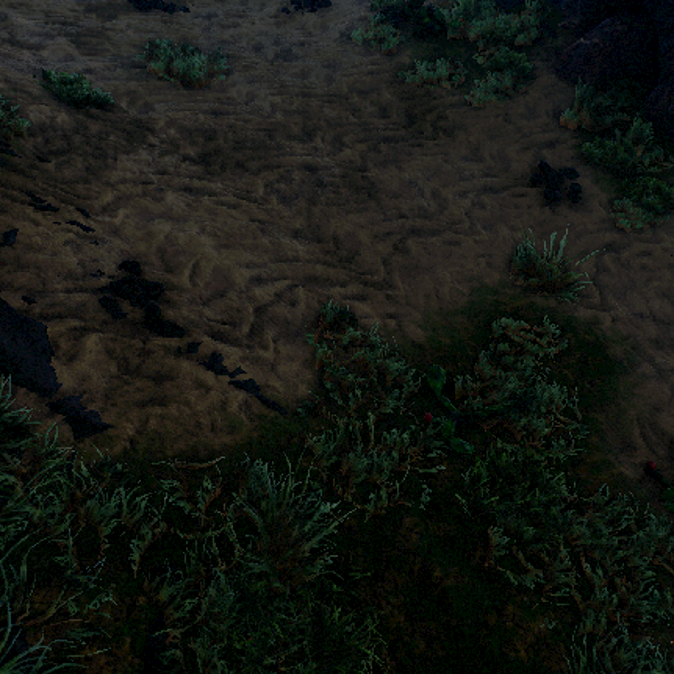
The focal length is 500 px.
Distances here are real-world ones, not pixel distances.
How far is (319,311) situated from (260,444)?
51.6 inches

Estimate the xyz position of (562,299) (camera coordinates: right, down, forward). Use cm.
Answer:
(189, -31, 404)

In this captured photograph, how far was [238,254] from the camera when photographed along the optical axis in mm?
3654

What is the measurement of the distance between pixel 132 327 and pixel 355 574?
163cm

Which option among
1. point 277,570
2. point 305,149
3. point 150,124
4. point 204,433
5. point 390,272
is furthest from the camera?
point 305,149

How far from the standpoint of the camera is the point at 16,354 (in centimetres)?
214

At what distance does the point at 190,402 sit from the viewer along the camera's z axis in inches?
91.8

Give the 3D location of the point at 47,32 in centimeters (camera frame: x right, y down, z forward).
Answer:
(-344, -365, 657)

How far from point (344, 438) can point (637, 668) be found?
1592 millimetres

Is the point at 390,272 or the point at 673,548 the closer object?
the point at 673,548

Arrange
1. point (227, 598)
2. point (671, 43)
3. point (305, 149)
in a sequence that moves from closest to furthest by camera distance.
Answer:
point (227, 598) < point (305, 149) < point (671, 43)

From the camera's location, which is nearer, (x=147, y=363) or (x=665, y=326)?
(x=147, y=363)

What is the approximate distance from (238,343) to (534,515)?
72.3 inches

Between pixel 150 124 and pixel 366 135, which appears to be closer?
pixel 150 124

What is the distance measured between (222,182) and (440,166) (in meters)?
2.50

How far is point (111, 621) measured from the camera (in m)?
1.50

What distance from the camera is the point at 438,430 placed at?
284 cm

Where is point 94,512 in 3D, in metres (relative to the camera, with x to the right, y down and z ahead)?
(-0.79, 0.58, 1.69)

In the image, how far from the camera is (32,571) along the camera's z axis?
151cm

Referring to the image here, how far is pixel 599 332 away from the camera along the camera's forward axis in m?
3.92

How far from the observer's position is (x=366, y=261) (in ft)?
13.4

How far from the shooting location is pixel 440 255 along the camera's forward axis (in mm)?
4397

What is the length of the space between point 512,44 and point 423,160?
3.62 m
